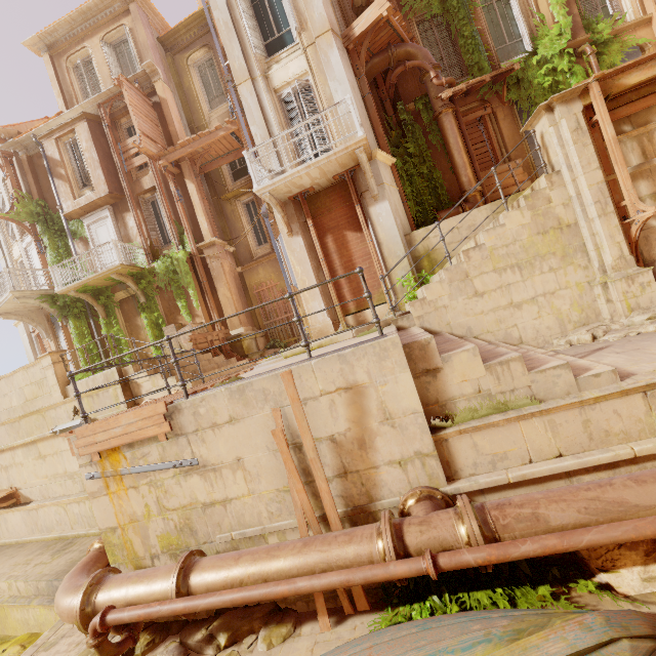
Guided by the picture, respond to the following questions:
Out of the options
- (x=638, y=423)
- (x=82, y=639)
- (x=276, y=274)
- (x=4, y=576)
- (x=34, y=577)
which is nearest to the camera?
(x=638, y=423)

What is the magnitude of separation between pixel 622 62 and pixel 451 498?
15346mm

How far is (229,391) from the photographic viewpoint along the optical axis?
4672 millimetres

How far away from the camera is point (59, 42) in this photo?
1587 centimetres

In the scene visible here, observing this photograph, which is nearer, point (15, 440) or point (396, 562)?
point (396, 562)

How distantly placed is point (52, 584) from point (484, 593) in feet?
32.6

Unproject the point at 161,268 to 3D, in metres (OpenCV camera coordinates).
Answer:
(-7.63, -2.75, 15.03)

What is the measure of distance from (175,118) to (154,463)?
53.2 ft

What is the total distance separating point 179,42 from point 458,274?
1932cm

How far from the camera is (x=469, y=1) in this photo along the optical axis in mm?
11266

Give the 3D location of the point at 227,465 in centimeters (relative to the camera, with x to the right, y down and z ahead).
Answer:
(-146, 199, 474)

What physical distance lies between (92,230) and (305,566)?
60.3 ft

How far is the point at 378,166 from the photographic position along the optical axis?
9.24 meters

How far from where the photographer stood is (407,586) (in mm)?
4270

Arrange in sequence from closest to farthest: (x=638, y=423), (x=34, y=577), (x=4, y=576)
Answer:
(x=638, y=423), (x=34, y=577), (x=4, y=576)

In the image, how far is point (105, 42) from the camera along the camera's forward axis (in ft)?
51.3

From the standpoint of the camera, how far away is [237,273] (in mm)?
16344

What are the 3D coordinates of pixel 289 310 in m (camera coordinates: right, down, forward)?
(-1.87, -0.87, 15.97)

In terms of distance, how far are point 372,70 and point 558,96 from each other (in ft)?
23.3

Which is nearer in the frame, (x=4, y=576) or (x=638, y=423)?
(x=638, y=423)

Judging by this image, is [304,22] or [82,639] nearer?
[82,639]

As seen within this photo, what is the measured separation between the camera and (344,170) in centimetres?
934

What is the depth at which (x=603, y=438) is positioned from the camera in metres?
3.91
